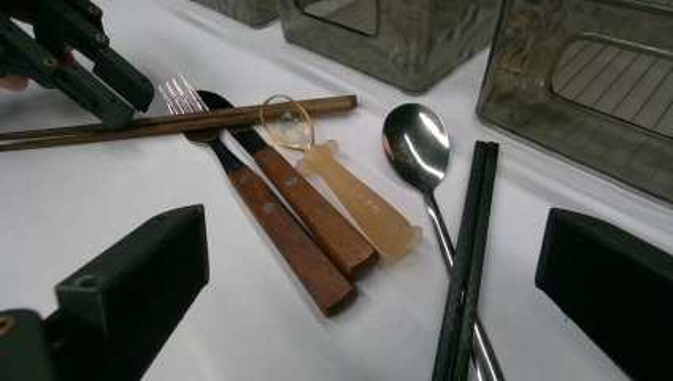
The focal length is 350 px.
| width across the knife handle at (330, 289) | 1.4 cm |
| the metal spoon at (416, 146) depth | 18.5 cm |
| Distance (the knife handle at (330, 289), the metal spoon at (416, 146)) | 9.1 cm |
